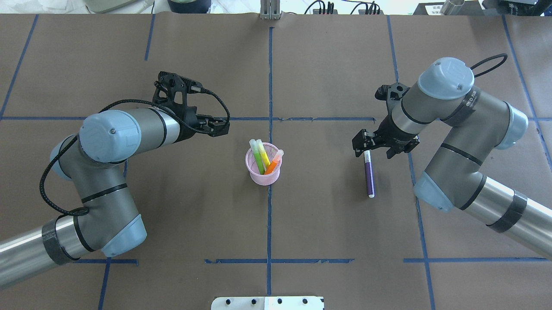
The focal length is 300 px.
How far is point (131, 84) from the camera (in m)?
0.934
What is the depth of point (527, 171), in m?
0.850
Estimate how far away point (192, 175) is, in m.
0.833
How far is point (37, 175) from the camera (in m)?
0.826
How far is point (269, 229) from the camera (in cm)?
78.5
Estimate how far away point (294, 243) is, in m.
0.770
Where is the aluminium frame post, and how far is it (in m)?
(270, 9), 0.994 m
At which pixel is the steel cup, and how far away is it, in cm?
(450, 7), 107.4 cm
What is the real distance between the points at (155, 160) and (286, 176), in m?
0.372
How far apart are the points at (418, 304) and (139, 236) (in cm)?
65.2
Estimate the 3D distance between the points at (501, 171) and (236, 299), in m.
0.797
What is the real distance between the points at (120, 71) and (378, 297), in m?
0.980
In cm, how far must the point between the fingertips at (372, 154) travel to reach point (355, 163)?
7.3
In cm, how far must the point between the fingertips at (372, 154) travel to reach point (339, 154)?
9.9
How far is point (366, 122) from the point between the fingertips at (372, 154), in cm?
14.3
